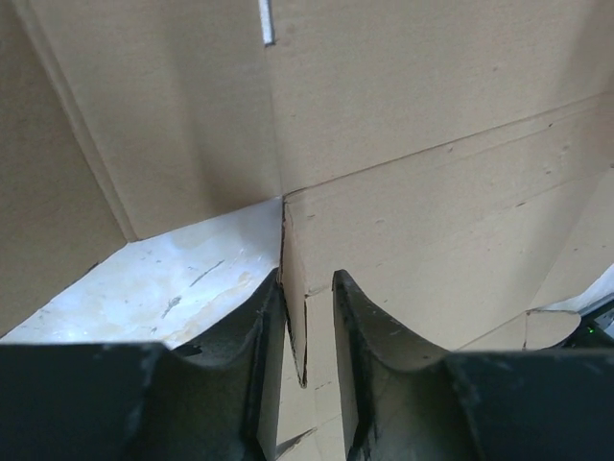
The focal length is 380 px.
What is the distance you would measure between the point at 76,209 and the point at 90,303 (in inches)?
1.75

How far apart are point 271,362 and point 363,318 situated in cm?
2.6

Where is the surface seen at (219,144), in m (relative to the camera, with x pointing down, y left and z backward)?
(-0.031, 0.034, -0.136)

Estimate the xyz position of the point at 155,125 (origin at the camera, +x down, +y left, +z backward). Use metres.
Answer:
(-0.035, 0.051, -0.122)

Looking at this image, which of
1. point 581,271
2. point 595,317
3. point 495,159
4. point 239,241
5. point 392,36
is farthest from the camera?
point 595,317

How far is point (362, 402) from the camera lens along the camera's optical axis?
68 mm

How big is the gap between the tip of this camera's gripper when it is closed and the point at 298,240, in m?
0.035

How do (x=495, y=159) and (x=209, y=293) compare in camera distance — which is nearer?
(x=209, y=293)

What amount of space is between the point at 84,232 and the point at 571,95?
0.841 feet

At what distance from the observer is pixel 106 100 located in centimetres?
11.2

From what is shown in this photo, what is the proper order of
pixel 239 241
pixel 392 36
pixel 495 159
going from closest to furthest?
pixel 392 36 < pixel 239 241 < pixel 495 159

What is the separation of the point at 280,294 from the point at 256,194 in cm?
4.8

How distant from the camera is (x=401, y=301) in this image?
10.13 inches

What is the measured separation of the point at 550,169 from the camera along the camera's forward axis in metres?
0.248

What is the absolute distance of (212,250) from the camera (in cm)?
16.1

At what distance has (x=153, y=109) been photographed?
0.390 feet

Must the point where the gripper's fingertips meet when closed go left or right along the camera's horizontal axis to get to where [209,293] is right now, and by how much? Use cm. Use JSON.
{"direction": "left", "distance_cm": 4.9}

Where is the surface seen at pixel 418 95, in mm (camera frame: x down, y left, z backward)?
(-59, -47, -164)

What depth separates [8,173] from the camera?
0.111 meters

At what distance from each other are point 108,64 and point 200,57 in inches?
1.03

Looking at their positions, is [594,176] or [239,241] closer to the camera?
[239,241]

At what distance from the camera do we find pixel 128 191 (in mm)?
130

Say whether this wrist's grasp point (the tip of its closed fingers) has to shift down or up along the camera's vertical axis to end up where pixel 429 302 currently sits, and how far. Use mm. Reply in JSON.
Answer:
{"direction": "down", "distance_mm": 33}

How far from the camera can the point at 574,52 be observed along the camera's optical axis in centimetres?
19.3

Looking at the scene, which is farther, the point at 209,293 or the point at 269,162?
the point at 209,293

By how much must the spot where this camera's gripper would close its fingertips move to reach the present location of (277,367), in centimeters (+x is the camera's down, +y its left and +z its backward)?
(2.2, 1.1, 3.7)

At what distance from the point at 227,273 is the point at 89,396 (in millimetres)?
143
